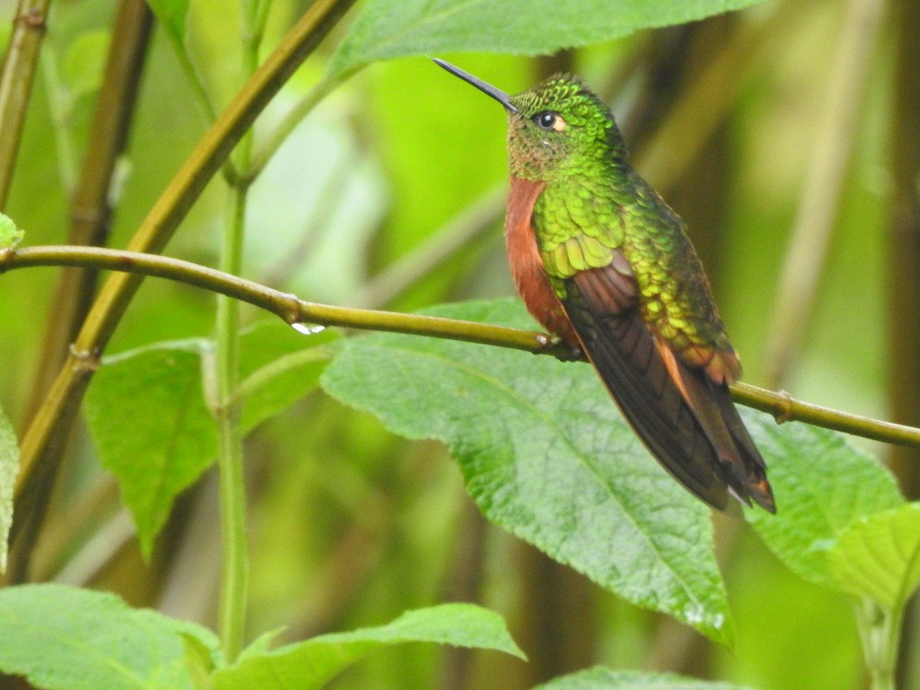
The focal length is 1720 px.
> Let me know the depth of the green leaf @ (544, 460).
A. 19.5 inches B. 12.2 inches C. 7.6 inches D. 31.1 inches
B
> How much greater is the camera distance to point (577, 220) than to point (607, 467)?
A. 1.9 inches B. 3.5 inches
A
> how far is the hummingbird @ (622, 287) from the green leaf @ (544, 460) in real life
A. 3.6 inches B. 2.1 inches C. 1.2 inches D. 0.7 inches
B
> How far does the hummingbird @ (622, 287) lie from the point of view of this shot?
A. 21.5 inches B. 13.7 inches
B
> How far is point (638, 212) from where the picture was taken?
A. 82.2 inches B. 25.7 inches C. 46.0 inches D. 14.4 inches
D
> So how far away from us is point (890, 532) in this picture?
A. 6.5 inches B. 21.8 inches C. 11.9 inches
C
